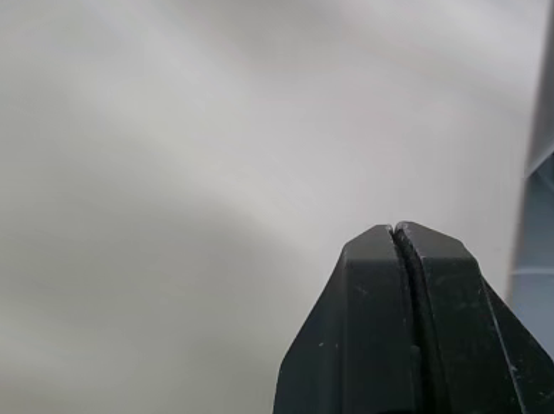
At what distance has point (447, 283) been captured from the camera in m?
0.069

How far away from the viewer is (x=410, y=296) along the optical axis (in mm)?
70

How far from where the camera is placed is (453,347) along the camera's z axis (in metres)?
0.061

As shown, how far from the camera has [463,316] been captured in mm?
65

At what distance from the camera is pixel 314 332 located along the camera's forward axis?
7.0 cm

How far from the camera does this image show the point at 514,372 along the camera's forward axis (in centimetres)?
6.0

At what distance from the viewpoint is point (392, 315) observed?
0.217 feet

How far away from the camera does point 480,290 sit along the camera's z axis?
0.068m
